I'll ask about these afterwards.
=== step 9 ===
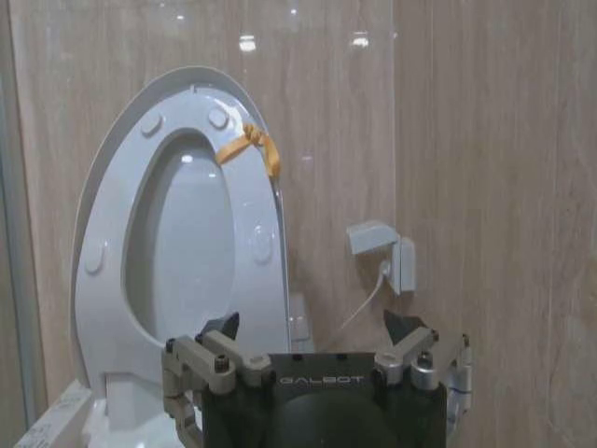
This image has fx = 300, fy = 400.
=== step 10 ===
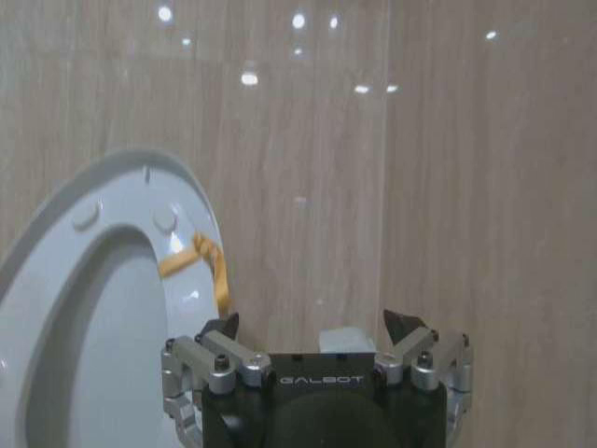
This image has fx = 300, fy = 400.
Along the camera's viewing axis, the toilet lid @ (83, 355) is 457 mm out.
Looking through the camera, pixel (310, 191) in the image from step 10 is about 712 mm away.
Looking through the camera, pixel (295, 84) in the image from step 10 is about 711 mm away.
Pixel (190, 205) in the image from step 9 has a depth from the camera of 560 mm.
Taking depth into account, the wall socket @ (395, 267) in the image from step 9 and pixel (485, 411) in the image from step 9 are 295 mm apart.
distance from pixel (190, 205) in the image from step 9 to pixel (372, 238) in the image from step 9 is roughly 390 mm
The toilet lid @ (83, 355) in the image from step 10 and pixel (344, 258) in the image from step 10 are 509 mm apart.
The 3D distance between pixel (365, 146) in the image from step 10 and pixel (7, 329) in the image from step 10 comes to 676 mm.
